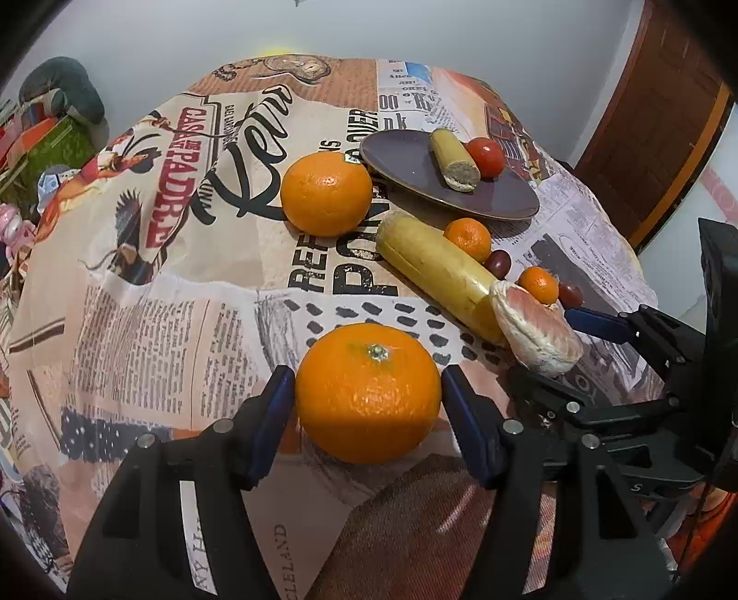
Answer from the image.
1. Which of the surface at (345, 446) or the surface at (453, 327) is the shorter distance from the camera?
The surface at (345, 446).
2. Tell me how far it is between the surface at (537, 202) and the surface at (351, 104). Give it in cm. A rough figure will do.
About 30 cm.
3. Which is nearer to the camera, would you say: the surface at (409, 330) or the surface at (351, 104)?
The surface at (409, 330).
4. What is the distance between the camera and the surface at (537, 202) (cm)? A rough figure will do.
About 25 cm.
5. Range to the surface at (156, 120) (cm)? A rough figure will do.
About 22 cm.
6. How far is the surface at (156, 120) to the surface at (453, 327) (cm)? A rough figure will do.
About 39 cm.
